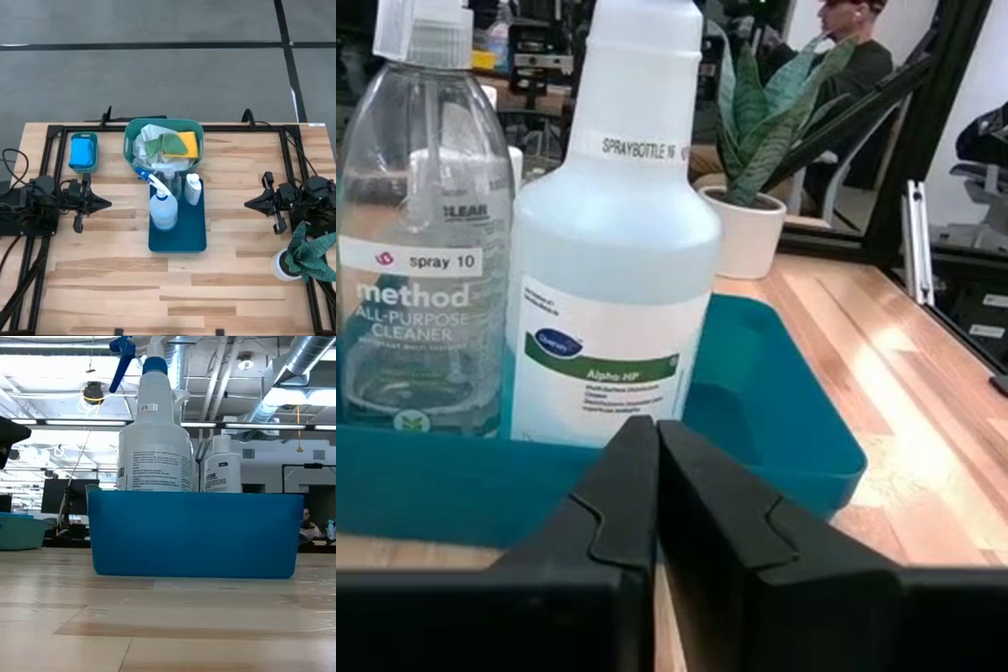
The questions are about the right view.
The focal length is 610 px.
Q1. Roughly how much farther back than the surface at (362, 497) is the surface at (895, 430)?
A1. 195 mm.

Q2. Let me know the depth of the surface at (347, 275).
A2. 233 mm.

Q3. how far the surface at (627, 30) from the surface at (385, 223)
A3. 113 mm.

